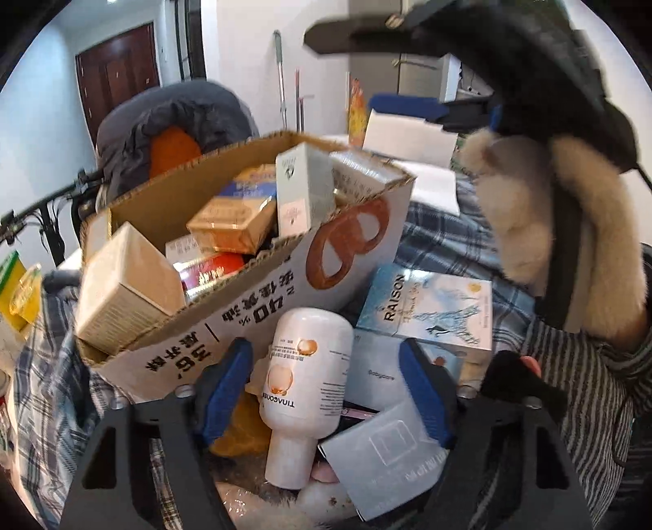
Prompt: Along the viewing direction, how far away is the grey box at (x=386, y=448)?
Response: Roughly 9.0 cm from the viewpoint.

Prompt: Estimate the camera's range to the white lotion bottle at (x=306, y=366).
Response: It's 10.3 cm away.

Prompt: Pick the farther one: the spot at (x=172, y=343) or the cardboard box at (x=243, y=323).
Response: I'd go with the cardboard box at (x=243, y=323).

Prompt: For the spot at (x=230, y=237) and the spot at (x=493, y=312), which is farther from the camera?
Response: The spot at (x=493, y=312) lies farther out.

